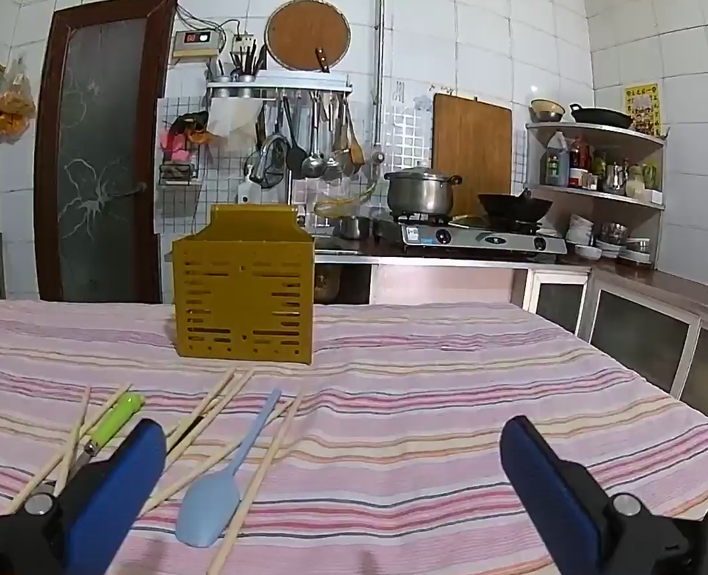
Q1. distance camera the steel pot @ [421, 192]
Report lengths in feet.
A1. 4.5 feet

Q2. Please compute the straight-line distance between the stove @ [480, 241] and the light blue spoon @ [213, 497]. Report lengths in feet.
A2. 4.3 feet

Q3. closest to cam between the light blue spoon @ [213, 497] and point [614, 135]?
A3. The light blue spoon @ [213, 497]

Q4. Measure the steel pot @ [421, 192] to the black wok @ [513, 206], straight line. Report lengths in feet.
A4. 1.3 feet

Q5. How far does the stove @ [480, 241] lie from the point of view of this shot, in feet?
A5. 4.5 feet

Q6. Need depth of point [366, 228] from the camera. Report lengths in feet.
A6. 5.5 feet

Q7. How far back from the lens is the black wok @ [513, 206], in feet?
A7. 4.8 feet

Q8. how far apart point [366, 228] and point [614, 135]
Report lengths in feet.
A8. 4.3 feet

